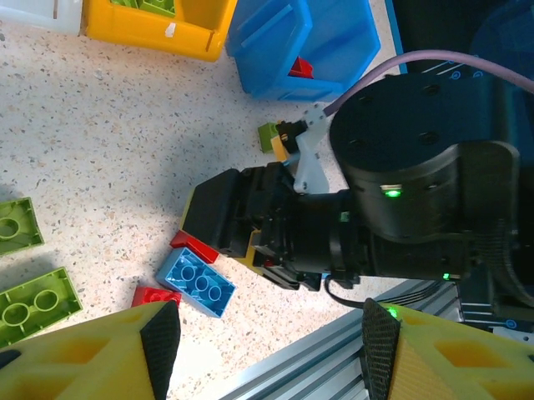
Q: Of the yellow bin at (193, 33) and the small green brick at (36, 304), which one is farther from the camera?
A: The yellow bin is the more distant one.
